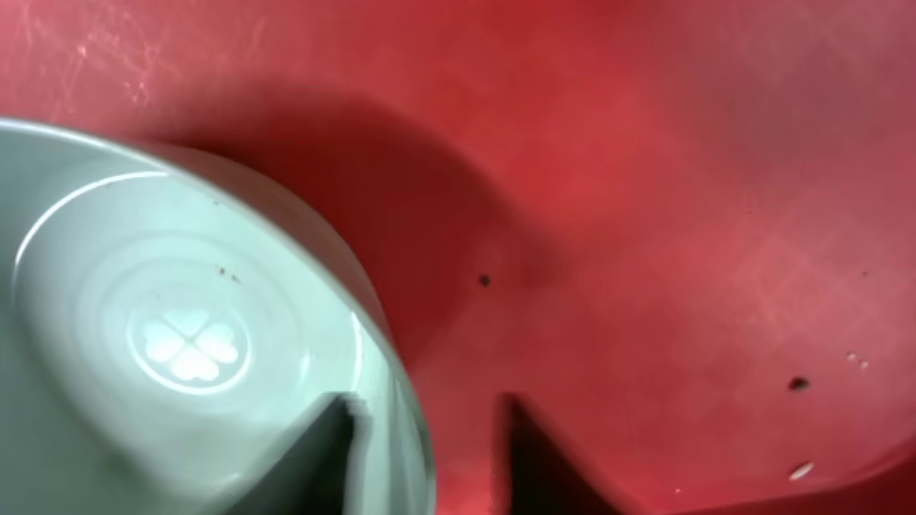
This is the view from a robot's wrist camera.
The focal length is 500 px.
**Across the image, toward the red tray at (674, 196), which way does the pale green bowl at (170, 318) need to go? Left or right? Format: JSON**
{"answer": "right"}

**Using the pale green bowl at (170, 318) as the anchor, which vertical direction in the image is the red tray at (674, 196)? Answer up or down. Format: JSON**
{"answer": "up"}

